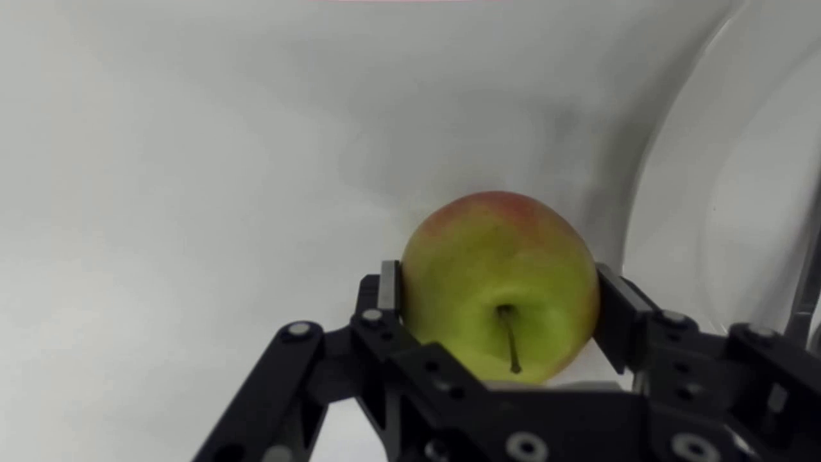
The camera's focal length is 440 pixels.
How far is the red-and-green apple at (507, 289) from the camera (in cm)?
14.5
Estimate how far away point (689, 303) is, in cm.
19.9
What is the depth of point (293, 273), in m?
0.19
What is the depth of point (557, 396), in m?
0.09
